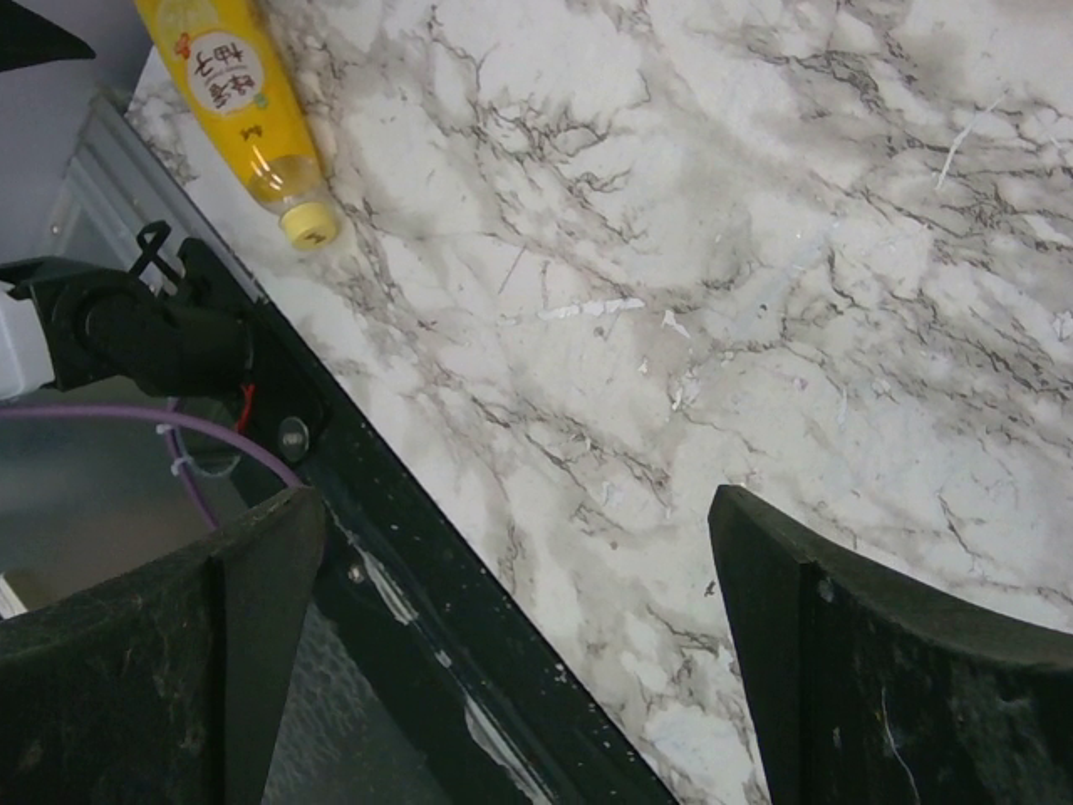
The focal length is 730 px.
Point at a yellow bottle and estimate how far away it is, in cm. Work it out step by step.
Pixel: (207, 32)
Edge pixels: (208, 134), (292, 92)
Apparent span = √((292 - 208)² + (134 - 92)²) = 94 px
True span ≈ 5.8 cm
Depth = focal length · true span / apparent span = 730 · 5.8 / 94 = 45.0 cm
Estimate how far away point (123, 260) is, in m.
0.601
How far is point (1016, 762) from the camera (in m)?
0.057
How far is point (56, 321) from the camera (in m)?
0.387
